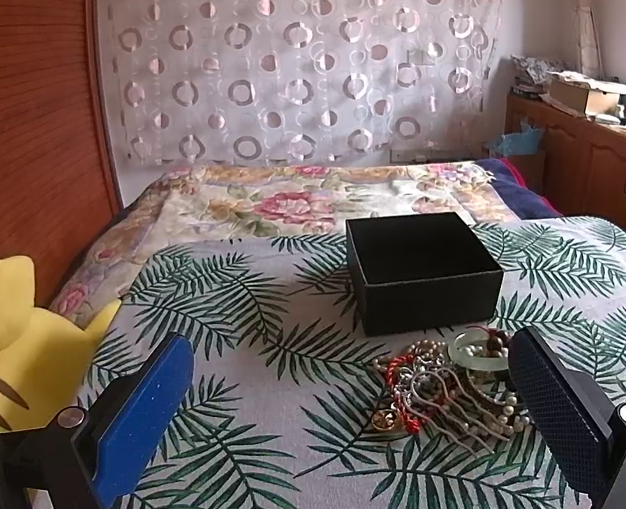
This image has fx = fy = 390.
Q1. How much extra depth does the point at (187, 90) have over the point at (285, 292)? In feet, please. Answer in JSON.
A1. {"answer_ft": 5.2}

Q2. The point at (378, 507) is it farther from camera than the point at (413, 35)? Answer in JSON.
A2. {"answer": false}

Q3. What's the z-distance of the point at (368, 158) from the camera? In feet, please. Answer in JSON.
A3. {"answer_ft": 7.3}

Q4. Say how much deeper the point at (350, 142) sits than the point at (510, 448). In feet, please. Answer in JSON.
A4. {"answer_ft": 6.4}

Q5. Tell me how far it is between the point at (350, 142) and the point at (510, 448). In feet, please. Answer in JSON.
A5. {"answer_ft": 6.9}

